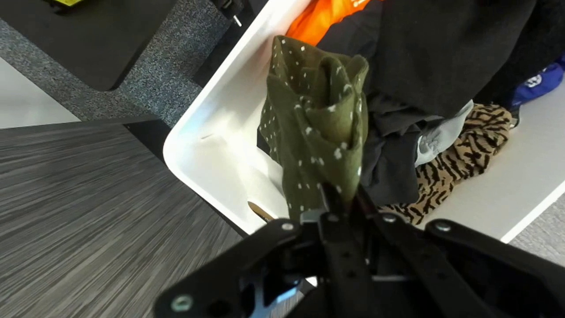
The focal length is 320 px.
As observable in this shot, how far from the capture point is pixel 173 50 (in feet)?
3.607

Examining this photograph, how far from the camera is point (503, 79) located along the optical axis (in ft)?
1.120

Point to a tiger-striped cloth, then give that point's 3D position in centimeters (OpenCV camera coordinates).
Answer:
[475, 147], at (21.8, -1.4, 36.8)

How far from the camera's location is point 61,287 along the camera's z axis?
40.4 centimetres

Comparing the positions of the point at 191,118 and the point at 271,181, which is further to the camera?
the point at 271,181

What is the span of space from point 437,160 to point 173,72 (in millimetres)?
971

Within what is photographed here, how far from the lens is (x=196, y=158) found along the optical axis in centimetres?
31.5

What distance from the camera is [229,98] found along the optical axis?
32.8 centimetres

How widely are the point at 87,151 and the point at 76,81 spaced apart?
0.619 metres

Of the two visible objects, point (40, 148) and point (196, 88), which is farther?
point (196, 88)

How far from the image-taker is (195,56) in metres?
1.103

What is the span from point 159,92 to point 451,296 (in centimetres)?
118.3

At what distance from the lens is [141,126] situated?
95.5cm

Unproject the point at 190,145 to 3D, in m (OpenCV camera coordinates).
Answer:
(-0.090, -0.014, 0.311)

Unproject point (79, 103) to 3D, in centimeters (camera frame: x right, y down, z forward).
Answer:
(-71.8, -20.1, 114.1)

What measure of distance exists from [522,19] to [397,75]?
11.9cm

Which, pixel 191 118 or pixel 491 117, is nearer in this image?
pixel 191 118

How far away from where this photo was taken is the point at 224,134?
37.8 cm
